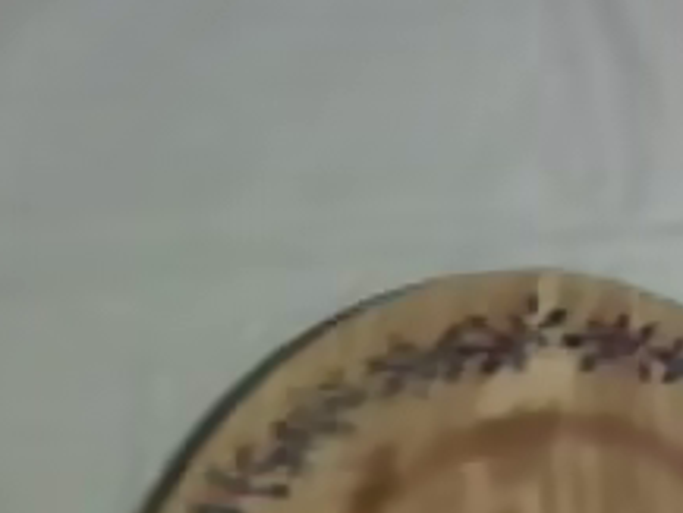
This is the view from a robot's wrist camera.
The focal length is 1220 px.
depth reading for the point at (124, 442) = 40.4cm
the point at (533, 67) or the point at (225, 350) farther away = The point at (533, 67)
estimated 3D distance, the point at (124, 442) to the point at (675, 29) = 30.1cm
